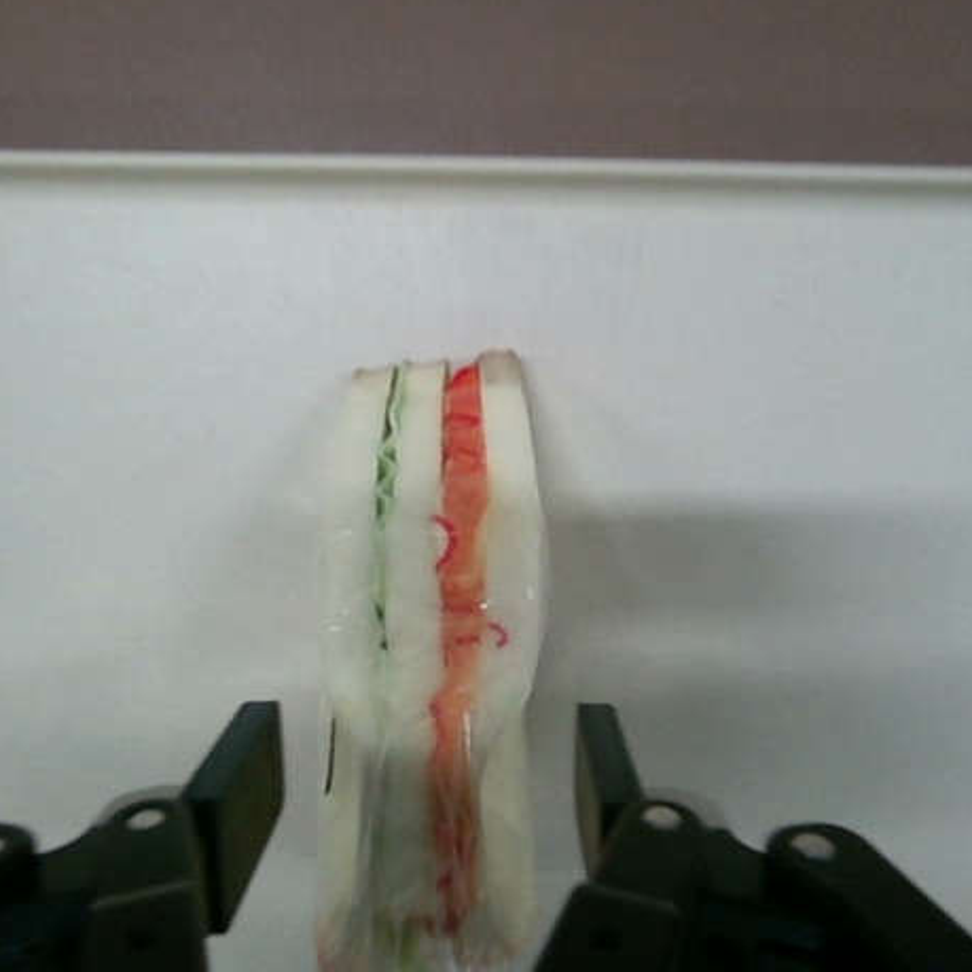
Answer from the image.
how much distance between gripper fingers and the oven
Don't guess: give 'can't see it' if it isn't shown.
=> can't see it
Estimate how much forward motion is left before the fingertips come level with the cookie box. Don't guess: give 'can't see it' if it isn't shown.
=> can't see it
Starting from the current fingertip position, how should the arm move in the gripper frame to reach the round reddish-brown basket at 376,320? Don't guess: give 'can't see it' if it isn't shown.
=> can't see it
